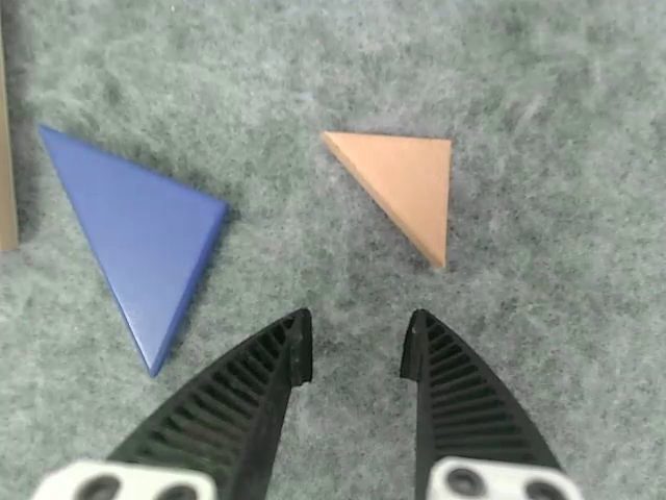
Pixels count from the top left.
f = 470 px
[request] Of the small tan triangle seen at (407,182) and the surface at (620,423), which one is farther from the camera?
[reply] the surface at (620,423)
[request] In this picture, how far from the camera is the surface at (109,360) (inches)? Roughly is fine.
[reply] approximately 5 inches
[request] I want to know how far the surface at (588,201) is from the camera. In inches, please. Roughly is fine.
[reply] approximately 5 inches
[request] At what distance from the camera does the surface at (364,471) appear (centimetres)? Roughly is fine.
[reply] approximately 13 centimetres
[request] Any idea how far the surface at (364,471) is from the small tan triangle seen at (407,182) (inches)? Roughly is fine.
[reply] approximately 3 inches
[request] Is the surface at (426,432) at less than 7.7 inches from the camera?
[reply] yes
